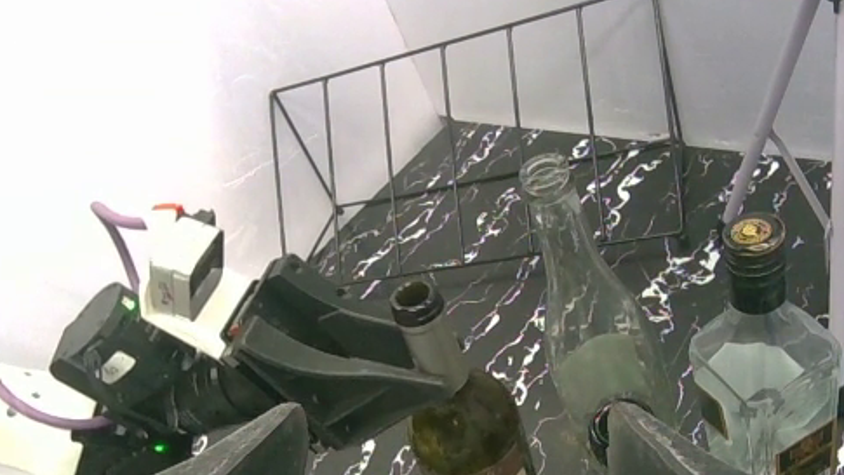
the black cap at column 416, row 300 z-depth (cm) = 37.0
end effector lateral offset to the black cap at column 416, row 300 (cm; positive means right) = -2.3
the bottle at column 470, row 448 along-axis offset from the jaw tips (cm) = 13.1
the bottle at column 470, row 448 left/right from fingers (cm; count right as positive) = 0.6
